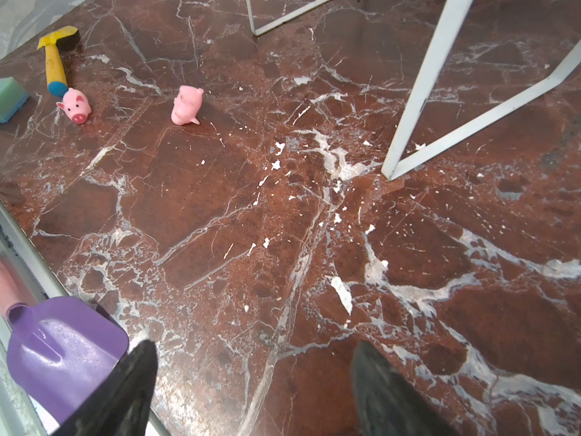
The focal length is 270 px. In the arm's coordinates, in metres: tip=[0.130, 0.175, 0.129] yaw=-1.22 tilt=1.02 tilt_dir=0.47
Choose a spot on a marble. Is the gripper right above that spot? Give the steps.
Marble: pixel (237, 233)
Going straight down, the gripper lands at: (281, 362)
Gap right in the picture ≈ -0.034 m
Gap up in the picture ≈ 0.101 m
Picture right, in the arm's axes = (cos(yaw), sin(yaw)) = (cos(-1.22), sin(-1.22)) = (0.344, -0.939)
Picture up, in the arm's axes = (-sin(yaw), cos(yaw)) = (0.939, 0.344)
Move = gap right × picture right + gap up × picture up = -0.034 × (0.344, -0.939) + 0.101 × (0.939, 0.344) = (0.083, 0.067) m
Goal = tip + move = (0.130, 0.175) + (0.083, 0.067) = (0.213, 0.242) m
Length of the move = √(0.083² + 0.067²) = 0.107 m
Lined up (within 0.02 m)? 0.107 ≥ 0.02, so no
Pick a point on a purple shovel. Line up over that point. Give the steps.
Purple shovel: pixel (66, 350)
Going straight down, the gripper lands at: (281, 362)
Gap right in the picture ≈ -0.168 m
Gap up in the picture ≈ 0.009 m
Picture right, in the arm's axes = (cos(yaw), sin(yaw)) = (cos(-1.22), sin(-1.22)) = (0.344, -0.939)
Picture up, in the arm's axes = (-sin(yaw), cos(yaw)) = (0.939, 0.344)
Move = gap right × picture right + gap up × picture up = -0.168 × (0.344, -0.939) + 0.009 × (0.939, 0.344) = (-0.049, 0.161) m
Goal = tip + move = (0.130, 0.175) + (-0.049, 0.161) = (0.081, 0.336) m
Length of the move = √((-0.049)² + 0.161²) = 0.168 m
Already lined up (within 0.02 m)? 0.168 ≥ 0.02, so no
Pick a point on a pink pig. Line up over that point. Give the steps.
Pink pig: pixel (73, 104)
Going straight down, the gripper lands at: (281, 362)
Gap right in the picture ≈ -0.256 m
Gap up in the picture ≈ 0.286 m
Picture right, in the arm's axes = (cos(yaw), sin(yaw)) = (cos(-1.22), sin(-1.22)) = (0.344, -0.939)
Picture up, in the arm's axes = (-sin(yaw), cos(yaw)) = (0.939, 0.344)
Move = gap right × picture right + gap up × picture up = -0.256 × (0.344, -0.939) + 0.286 × (0.939, 0.344) = (0.180, 0.339) m
Goal = tip + move = (0.130, 0.175) + (0.180, 0.339) = (0.310, 0.514) m
Length of the move = √(0.180² + 0.339²) = 0.384 m
Already lined up (within 0.02 m)? 0.384 ≥ 0.02, so no
